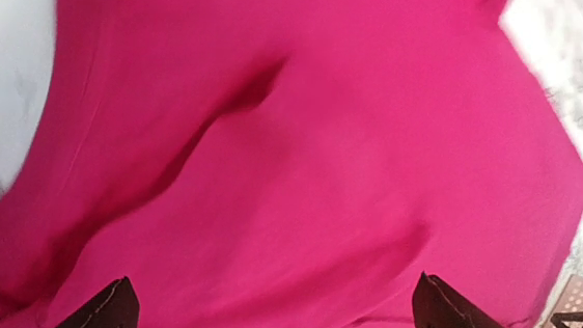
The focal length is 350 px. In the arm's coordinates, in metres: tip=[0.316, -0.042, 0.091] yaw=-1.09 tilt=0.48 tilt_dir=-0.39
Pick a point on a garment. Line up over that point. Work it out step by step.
Garment: at (297, 115)
Going straight down, the gripper lands at: (215, 210)
Error right in the image ≈ 0.043 m
Error up in the image ≈ 0.044 m
Image right, in the arm's axes = (cos(yaw), sin(yaw)) = (cos(-1.09), sin(-1.09)) = (0.462, -0.887)
Image up, in the arm's axes = (-sin(yaw), cos(yaw)) = (0.887, 0.462)
Move = error right × image right + error up × image up = 0.043 × (0.462, -0.887) + 0.044 × (0.887, 0.462) = (0.059, -0.018) m
Target = tip + move = (0.316, -0.042) + (0.059, -0.018) = (0.375, -0.060) m
Distance to move = √(0.059² + (-0.018)²) = 0.062 m
Lined up to begin with (within 0.02 m)? 0.062 ≥ 0.02, so no
